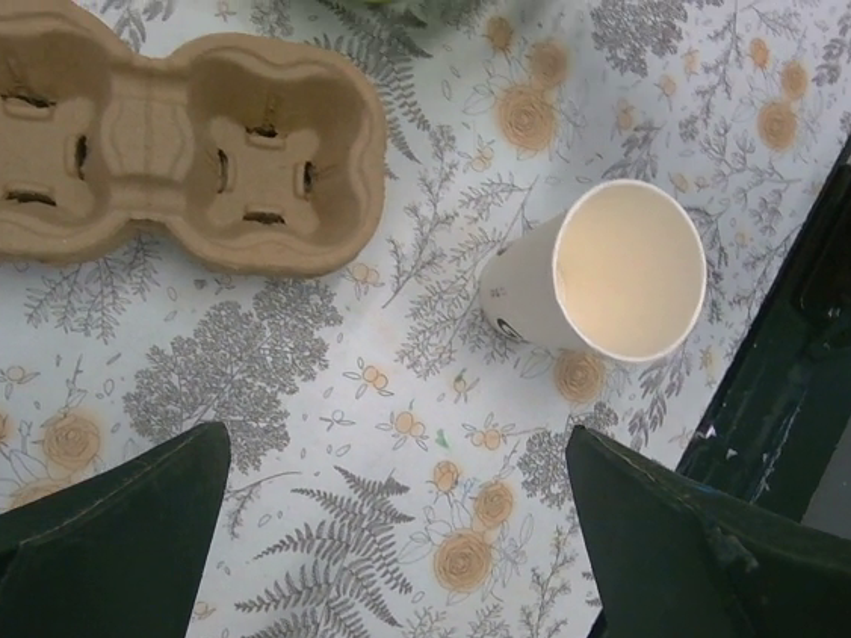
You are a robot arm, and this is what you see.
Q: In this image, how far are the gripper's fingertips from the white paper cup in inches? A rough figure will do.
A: 9 inches
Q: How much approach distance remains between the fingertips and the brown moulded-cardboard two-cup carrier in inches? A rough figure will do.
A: 8 inches
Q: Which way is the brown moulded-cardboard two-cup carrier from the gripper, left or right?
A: left
